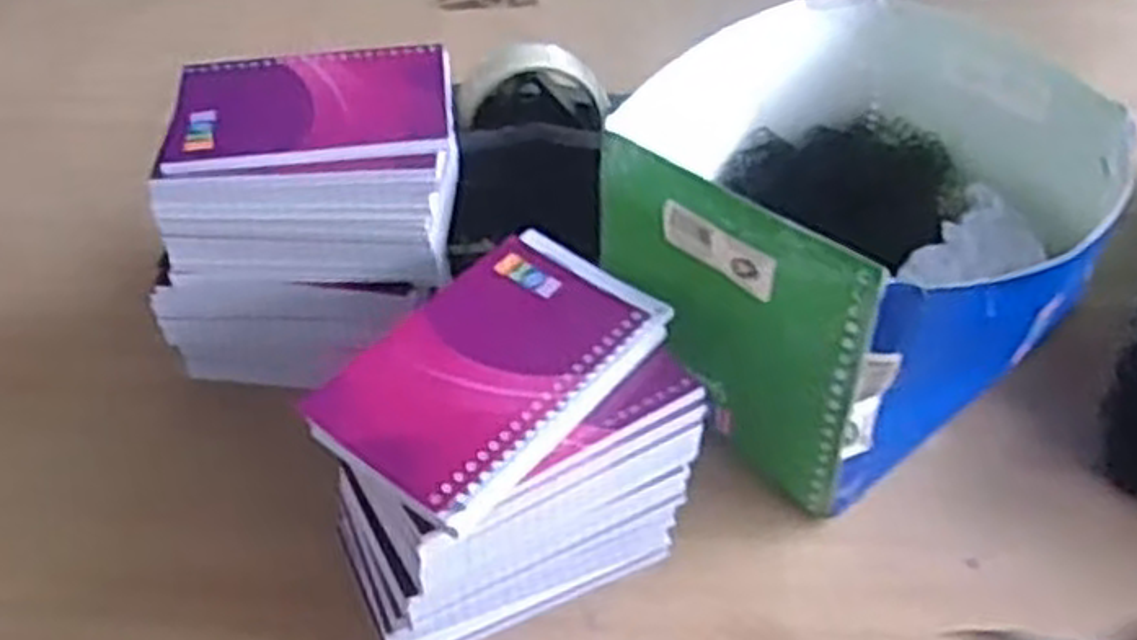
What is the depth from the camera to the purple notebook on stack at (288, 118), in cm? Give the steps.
Edge pixels: (168, 124), (451, 100)
Real span across the line of sight: about 13.6 cm
Span in pixels = sqrt((451 - 168)^2 + (124 - 100)^2) = 284 px
Focal length: about 1140 px
Distance from the camera = focal length * real span / span in pixels = 1140 * 13.6 / 284 = 54.6 cm
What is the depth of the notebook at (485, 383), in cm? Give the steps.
Edge pixels: (374, 478), (594, 264)
Real span across the line of sight: about 12.4 cm
Span in pixels = sqrt((594 - 374)^2 + (478 - 264)^2) = 307 px
Distance from the camera = focal length * real span / span in pixels = 1140 * 12.4 / 307 = 46.0 cm
